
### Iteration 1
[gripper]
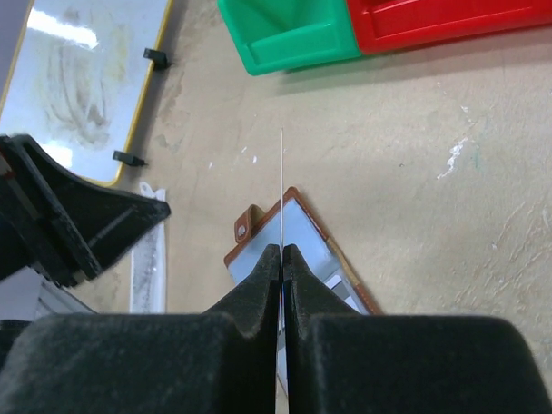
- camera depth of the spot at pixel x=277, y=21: 34.1 cm
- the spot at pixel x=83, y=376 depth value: 3.1 cm
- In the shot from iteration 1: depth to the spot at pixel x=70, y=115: 51.3 cm
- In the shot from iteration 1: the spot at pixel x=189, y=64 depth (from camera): 47.8 cm

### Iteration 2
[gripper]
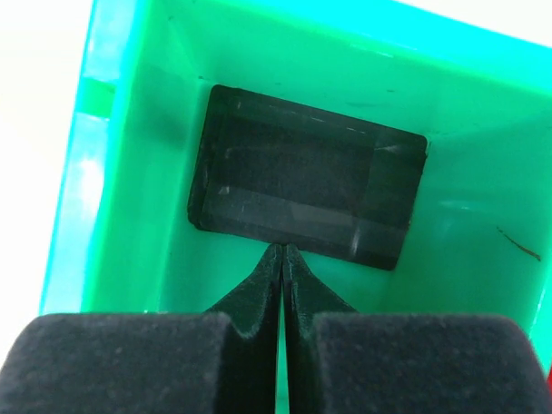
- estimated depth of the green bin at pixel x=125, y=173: 8.0 cm
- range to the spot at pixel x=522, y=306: 8.7 cm
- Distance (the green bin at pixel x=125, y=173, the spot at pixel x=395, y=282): 12.1 cm
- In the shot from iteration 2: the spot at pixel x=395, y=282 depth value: 15.5 cm

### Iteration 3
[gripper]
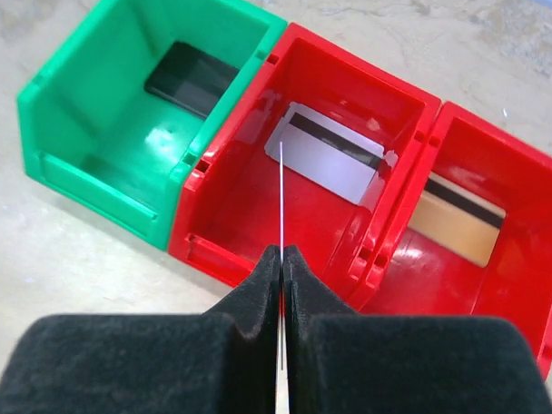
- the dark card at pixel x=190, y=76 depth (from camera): 31.8 cm

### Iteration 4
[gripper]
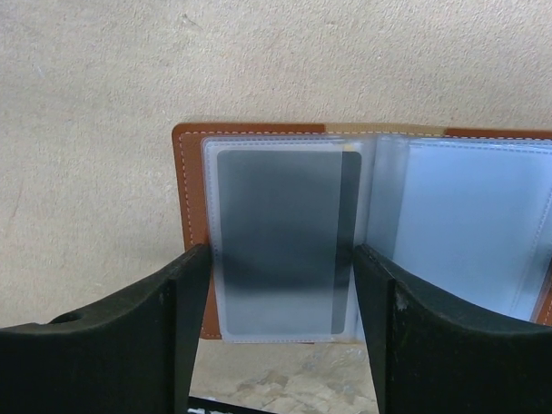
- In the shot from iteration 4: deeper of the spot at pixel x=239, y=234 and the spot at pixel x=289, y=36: the spot at pixel x=239, y=234
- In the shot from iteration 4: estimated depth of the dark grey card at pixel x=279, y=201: 14.5 cm
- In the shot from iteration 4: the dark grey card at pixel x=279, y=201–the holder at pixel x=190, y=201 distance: 3.8 cm
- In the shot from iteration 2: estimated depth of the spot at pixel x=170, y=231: 14.5 cm
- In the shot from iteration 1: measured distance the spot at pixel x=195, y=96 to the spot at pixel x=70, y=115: 20.2 cm
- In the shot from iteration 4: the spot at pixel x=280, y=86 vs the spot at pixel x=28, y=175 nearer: the spot at pixel x=280, y=86
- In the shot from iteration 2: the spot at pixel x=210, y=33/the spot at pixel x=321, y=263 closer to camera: the spot at pixel x=210, y=33
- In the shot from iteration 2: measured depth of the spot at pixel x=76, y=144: 7.1 cm
